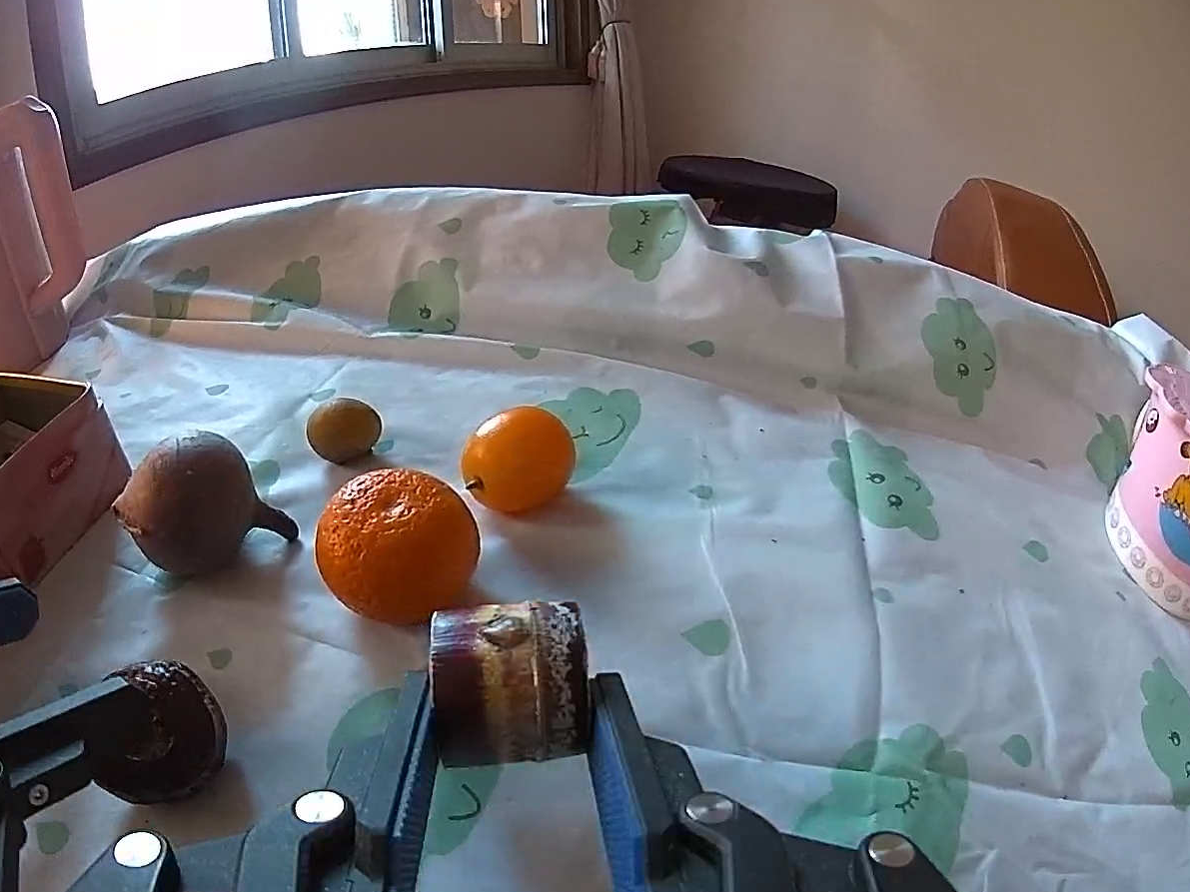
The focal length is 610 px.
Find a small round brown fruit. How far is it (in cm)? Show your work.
Location: (342, 428)
Endpoints: (317, 452), (370, 406)
Apparent size = sqrt((370 - 317)^2 + (452 - 406)^2) = 70 px
Real size: about 2.7 cm
Distance = focal length * real size / apparent size = 610 * 2.7 / 70 = 23.5 cm
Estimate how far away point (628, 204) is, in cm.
30.1
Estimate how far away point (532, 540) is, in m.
0.20
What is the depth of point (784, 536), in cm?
19.3
